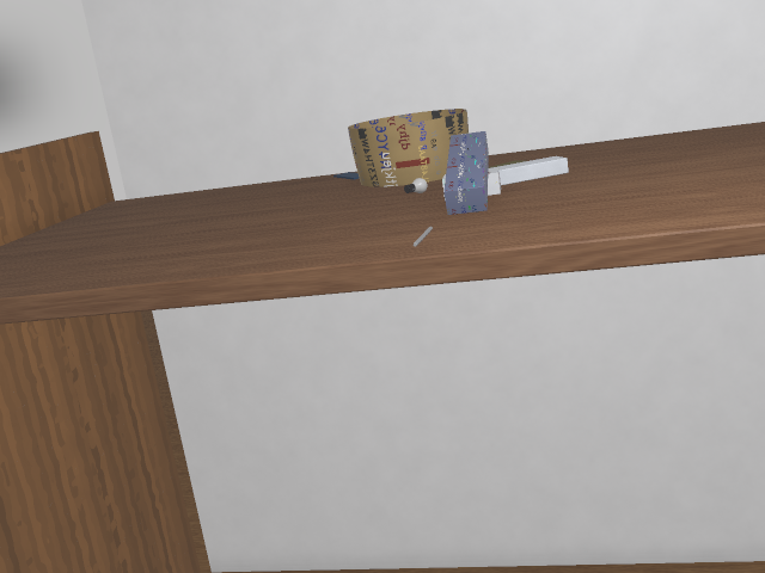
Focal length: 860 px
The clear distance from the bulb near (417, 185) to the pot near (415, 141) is 78 mm.
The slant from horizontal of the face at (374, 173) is 83°.
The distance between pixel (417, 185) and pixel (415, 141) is 109 mm.
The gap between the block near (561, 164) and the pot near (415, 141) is 115 mm.
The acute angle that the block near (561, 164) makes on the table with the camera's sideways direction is 14°.
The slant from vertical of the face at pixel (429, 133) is 2°.
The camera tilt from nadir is 75°.
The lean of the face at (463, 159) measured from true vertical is 75°.
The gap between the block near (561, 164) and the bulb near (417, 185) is 87 mm.
